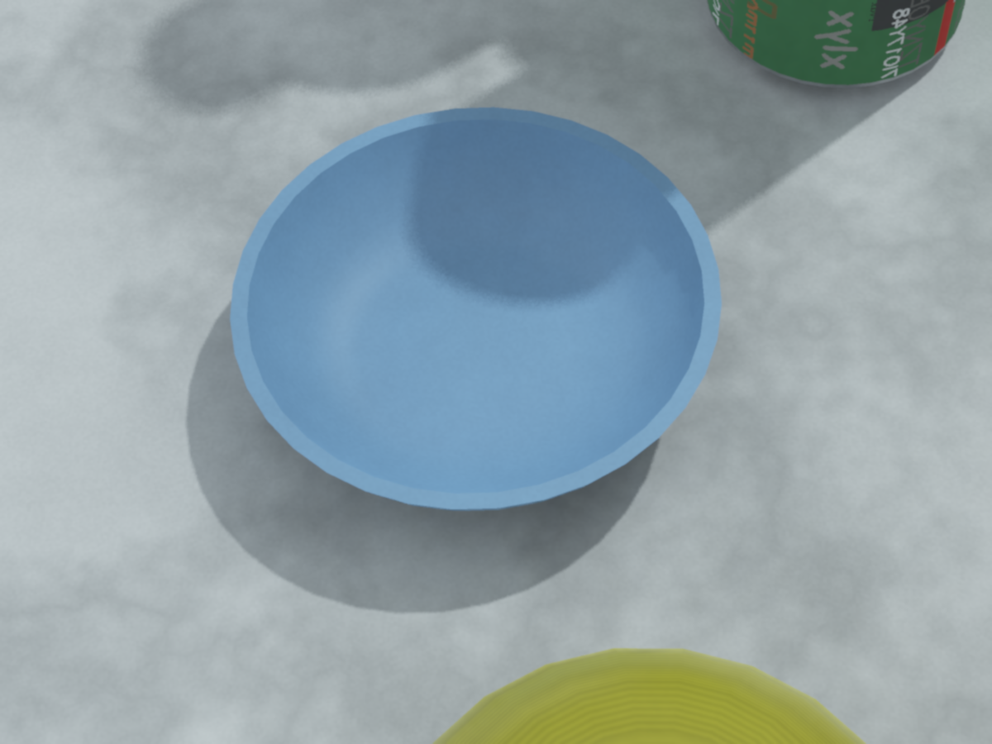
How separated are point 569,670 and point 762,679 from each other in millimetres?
26

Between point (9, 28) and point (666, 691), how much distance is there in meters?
0.233

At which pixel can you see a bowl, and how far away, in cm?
[475,308], 35.0 cm

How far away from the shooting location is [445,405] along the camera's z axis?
33.9cm

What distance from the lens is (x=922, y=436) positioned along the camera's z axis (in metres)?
0.336

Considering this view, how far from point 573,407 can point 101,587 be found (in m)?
0.089

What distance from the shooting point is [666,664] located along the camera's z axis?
247mm

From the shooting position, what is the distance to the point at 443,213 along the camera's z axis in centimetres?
35.9

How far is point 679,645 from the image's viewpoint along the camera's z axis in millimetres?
316

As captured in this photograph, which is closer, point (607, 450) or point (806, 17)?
point (607, 450)

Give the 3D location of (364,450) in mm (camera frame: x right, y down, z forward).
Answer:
(-23, 14, 329)

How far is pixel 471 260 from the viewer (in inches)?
14.03

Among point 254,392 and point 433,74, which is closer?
point 254,392

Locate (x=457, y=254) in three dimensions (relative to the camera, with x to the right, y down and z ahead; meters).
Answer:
(-0.007, -0.022, 0.357)

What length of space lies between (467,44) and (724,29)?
0.053 meters

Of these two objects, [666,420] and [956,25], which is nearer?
[666,420]

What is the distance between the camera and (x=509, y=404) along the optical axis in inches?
13.32

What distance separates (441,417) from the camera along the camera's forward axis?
33.8 cm
